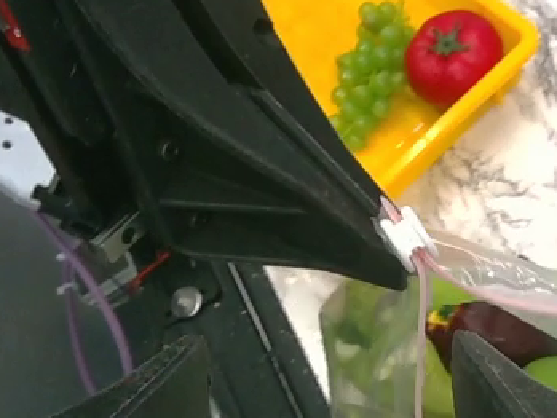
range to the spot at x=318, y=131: 18.1 cm
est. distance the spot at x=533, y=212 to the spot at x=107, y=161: 38.8 cm
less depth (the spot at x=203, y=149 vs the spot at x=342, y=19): the spot at x=203, y=149
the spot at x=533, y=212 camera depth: 49.0 cm
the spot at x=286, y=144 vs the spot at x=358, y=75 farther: the spot at x=358, y=75
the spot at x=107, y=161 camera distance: 20.2 cm
